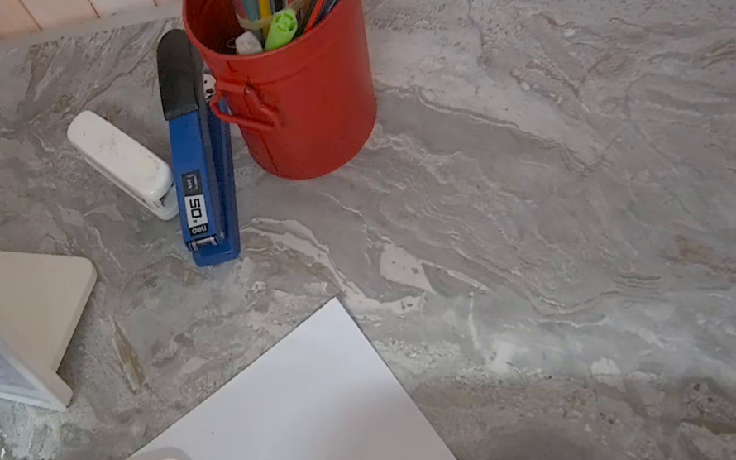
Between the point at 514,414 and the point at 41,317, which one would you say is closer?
the point at 514,414

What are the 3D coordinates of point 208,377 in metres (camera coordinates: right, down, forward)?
(-0.102, 0.088, 0.338)

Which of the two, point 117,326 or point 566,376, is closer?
point 566,376

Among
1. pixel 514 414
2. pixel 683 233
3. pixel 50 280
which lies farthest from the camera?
pixel 50 280

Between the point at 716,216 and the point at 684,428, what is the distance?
105mm

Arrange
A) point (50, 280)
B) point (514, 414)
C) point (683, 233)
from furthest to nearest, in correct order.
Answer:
1. point (50, 280)
2. point (683, 233)
3. point (514, 414)

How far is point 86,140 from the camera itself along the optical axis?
381mm

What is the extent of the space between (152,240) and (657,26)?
13.20 inches

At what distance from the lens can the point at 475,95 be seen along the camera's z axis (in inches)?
15.68

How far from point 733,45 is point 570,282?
15.5cm

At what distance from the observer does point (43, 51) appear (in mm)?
484

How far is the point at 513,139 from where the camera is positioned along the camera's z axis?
382mm

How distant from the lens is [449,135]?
389 mm

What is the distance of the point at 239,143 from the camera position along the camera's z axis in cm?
40.8

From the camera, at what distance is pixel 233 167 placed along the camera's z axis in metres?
0.399

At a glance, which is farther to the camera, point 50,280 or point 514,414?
point 50,280

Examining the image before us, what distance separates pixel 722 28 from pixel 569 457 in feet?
0.801

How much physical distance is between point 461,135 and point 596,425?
0.173 m

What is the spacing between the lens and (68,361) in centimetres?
35.2

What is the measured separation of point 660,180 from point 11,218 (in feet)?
1.468

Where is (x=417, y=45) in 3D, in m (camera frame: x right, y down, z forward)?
(0.026, -0.117, 0.421)

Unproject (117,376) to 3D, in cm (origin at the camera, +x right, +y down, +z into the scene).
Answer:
(-17.0, 9.3, 34.4)

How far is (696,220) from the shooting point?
34.9cm
